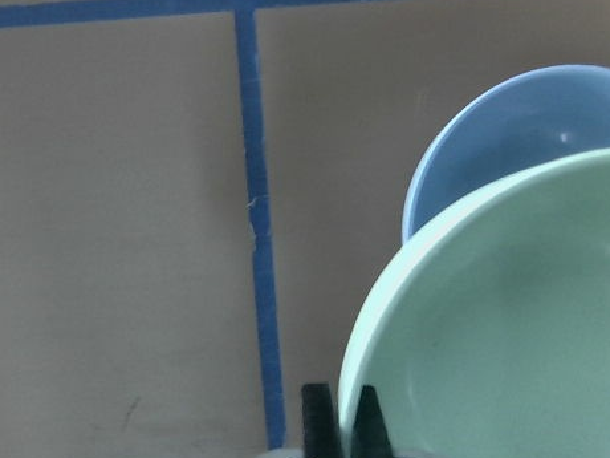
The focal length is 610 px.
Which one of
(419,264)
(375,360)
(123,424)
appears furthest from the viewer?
(123,424)

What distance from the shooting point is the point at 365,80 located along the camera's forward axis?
294 millimetres

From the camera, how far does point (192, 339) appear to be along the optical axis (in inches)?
11.85

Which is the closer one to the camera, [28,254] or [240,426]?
[28,254]

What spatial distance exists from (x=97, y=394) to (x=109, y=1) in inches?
7.33

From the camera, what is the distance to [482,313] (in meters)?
0.18

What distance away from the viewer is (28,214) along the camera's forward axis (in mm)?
285

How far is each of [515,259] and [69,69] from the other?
21.2 cm

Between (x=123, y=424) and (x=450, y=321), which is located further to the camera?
(x=123, y=424)

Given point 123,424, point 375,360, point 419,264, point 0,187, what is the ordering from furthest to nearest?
point 123,424 → point 0,187 → point 375,360 → point 419,264

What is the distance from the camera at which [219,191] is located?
0.29m

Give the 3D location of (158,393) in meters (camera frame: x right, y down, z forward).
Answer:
(-0.072, 0.080, 0.303)

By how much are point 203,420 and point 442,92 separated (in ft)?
0.65

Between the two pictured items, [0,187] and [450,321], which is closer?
[450,321]

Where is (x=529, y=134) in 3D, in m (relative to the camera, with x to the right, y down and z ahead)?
(0.104, -0.044, 0.286)

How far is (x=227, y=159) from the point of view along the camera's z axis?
0.29m

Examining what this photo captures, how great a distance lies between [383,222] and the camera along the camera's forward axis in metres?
0.30

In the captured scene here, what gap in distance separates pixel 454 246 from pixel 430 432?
0.188 ft

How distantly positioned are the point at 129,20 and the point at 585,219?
213 mm

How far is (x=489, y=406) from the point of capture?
0.623 feet

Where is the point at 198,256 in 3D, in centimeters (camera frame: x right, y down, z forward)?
(-5.2, 1.3, 29.6)

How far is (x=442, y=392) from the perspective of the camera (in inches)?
7.37

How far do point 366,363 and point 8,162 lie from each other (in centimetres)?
21.1
